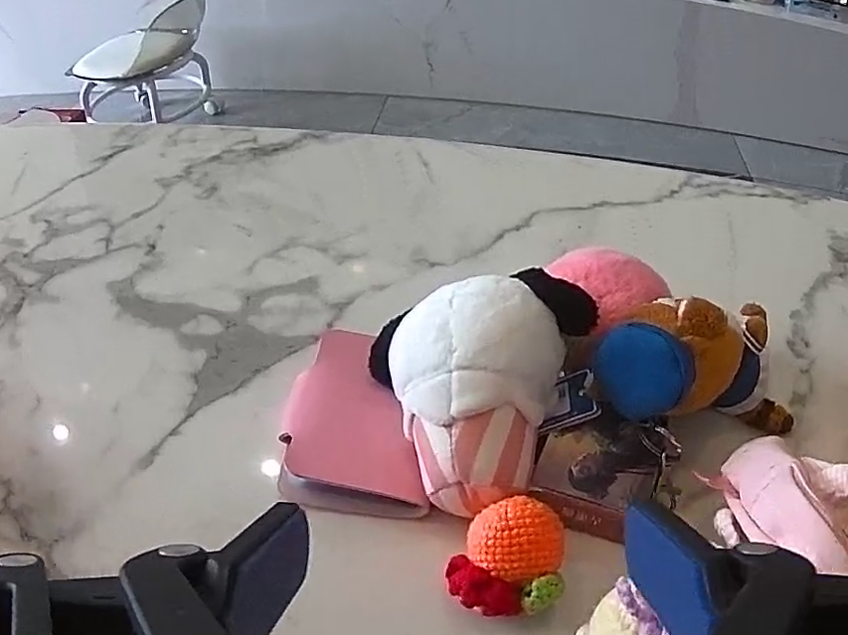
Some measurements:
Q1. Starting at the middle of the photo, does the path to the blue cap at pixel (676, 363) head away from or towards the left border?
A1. away from

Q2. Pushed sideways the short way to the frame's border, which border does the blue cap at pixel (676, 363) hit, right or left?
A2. right

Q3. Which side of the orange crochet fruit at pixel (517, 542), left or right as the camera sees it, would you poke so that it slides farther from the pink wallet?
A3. left

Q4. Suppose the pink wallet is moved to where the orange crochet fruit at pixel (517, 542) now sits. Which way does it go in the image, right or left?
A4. right

